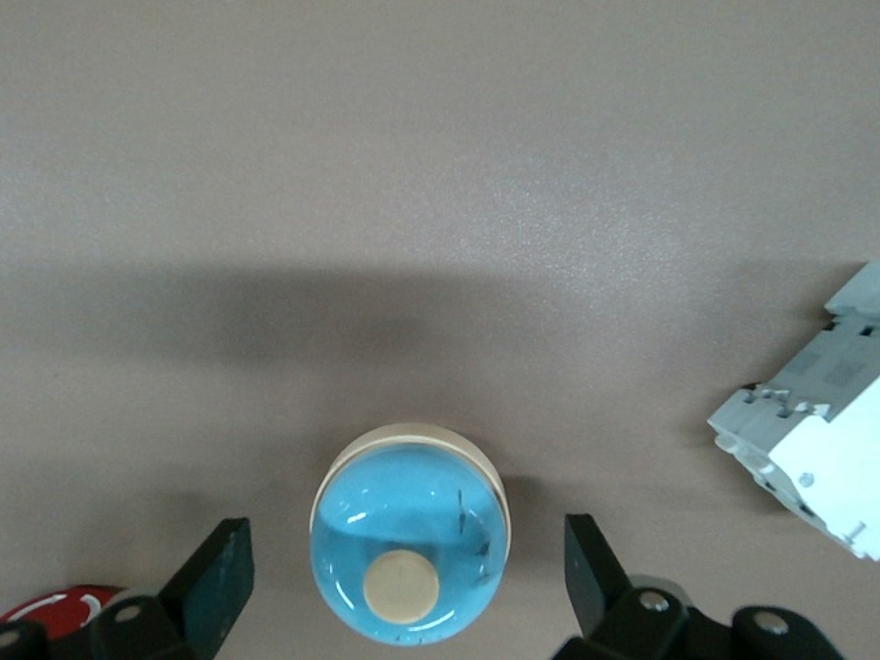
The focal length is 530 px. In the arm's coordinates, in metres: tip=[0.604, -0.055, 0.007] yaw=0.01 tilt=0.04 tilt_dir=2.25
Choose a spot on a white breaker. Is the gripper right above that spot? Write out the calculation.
White breaker: at (802, 429)
Spot straight below the gripper: (408, 525)
Offset right in the picture ≈ 0.104 m
Offset up in the picture ≈ 0.036 m
Picture right, in the arm's axes = (cos(yaw), sin(yaw)) = (cos(0.01), sin(0.01)) = (1.000, 0.010)
Picture up, in the arm's axes = (-sin(yaw), cos(yaw)) = (-0.010, 1.000)
Move = offset right · picture right + offset up · picture up = 0.104 · (1.000, 0.010) + 0.036 · (-0.010, 1.000) = (0.104, 0.037) m
New position = tip + move = (0.604, -0.055) + (0.104, 0.037) = (0.708, -0.018) m
Length of the move = √(0.104² + 0.037²) = 0.110 m
Lined up (within 0.02 m)? 0.110 ≥ 0.02, so no
